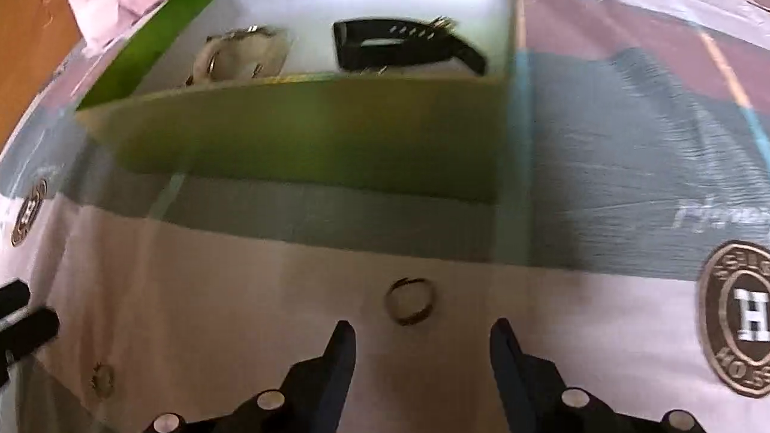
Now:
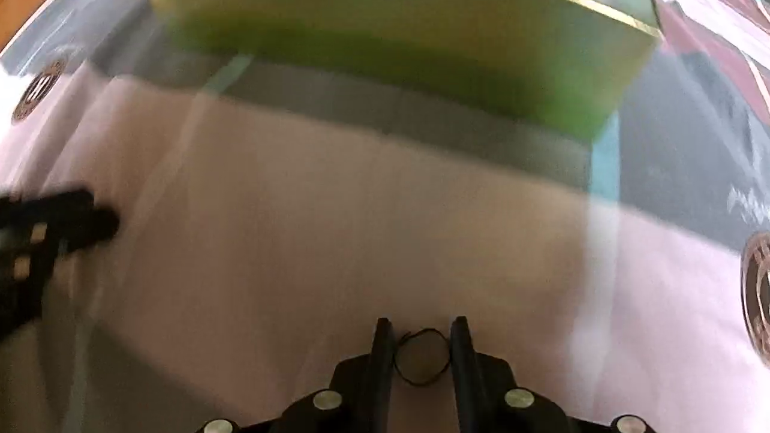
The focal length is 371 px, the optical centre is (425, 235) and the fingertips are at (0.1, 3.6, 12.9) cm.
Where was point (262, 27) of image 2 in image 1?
[188, 149]
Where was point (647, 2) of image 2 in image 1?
[508, 43]
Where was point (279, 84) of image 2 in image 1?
[207, 201]
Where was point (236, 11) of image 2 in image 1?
[158, 142]
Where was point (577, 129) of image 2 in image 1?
[474, 191]
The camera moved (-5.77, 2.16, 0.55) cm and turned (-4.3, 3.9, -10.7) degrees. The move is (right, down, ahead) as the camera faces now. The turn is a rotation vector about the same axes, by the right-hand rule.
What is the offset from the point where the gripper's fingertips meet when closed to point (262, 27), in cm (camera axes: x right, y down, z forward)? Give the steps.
In image 1: (188, 149)
Lens distortion: too large to triangulate
Depth by eye: about 15.9 cm
Right of the camera: about -8.6 cm
Down from the camera: about -11.0 cm
From the fingertips = (right, down, depth) - fingertips = (-8.6, -11.0, 15.9) - (0.1, 3.6, 12.9) = (-8.7, -14.6, 3.0) cm
Between the fingers? no
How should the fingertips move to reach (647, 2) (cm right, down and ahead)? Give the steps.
In image 1: (508, 43)
Lens distortion: too large to triangulate
Depth by eye: about 11.4 cm
Right of the camera: about 9.6 cm
Down from the camera: about -10.1 cm
From the fingertips = (right, down, depth) - fingertips = (9.6, -10.1, 11.4) - (0.1, 3.6, 12.9) = (9.5, -13.7, -1.5) cm
Between the fingers? no
